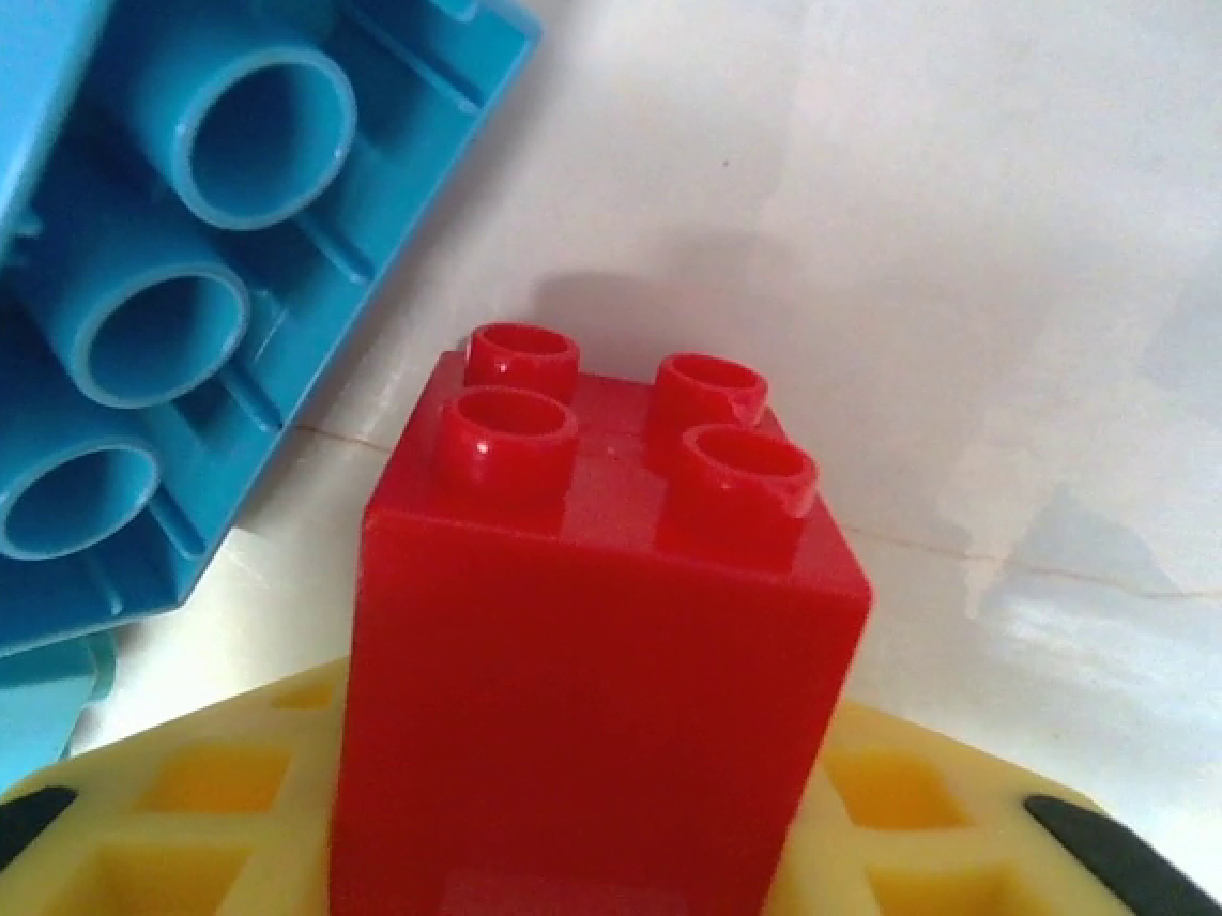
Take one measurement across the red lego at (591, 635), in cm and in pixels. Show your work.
Real size ≈ 3.0 cm
Endpoints: (355, 612), (849, 662)
Size in the image = √((849 - 355)² + (662 - 612)²) = 497 px
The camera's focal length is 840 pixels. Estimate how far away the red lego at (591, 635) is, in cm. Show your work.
Distance = focal length × real size / size in the image = 840 × 3.0 / 497 = 5.1 cm
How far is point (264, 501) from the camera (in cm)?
8.8
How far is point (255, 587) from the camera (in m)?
0.092
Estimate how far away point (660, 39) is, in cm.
6.9
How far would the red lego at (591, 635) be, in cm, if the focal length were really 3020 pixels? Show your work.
Distance = focal length × real size / size in the image = 3020 × 3.0 / 497 = 18.2 cm
